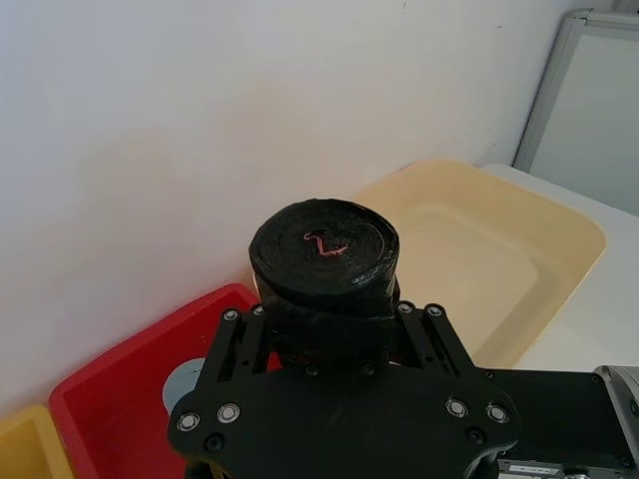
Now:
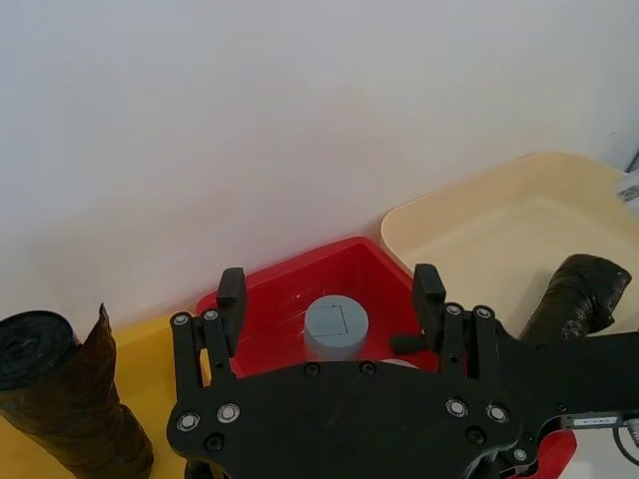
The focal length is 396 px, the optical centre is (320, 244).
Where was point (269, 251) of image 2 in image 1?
[131, 319]
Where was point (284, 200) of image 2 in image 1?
[132, 266]
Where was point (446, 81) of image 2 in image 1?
[291, 117]
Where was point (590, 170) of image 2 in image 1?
[465, 173]
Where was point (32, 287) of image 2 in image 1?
out of view
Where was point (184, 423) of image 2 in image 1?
on the gripper
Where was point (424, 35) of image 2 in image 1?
[250, 79]
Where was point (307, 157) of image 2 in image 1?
[146, 220]
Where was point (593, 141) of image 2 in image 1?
[471, 141]
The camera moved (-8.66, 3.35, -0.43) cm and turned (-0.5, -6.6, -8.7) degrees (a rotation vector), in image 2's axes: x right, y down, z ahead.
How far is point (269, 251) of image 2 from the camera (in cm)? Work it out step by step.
Same point in image 1: (131, 319)
Lens distortion: small
With the camera's turn undone = (131, 319) rotated by (0.5, 6.6, 8.7) degrees = (176, 287)
Shift in x = 176 - 269 = -93 px
Pixels from centre = 176 - 320 = -144 px
Depth = (focal length * move right - pixels from centre * move ahead) / shift = (396 * (-8.66) - (-144) * (-0.43)) / (-93) = (-3429.36 - 61.92) / (-93) = -3491.28 / (-93) = 37.5 cm
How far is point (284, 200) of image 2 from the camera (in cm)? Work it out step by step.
Same point in image 1: (132, 266)
Lens distortion: small
With the camera's turn undone = (132, 266) rotated by (0.5, 6.6, 8.7) degrees = (184, 238)
Shift in x = 184 - 284 = -100 px
Pixels from centre = 184 - 320 = -136 px
Depth = (focal length * move right - pixels from centre * move ahead) / shift = (396 * (-8.66) - (-136) * (-0.43)) / (-100) = (-3429.36 - 58.48) / (-100) = -3487.84 / (-100) = 34.9 cm
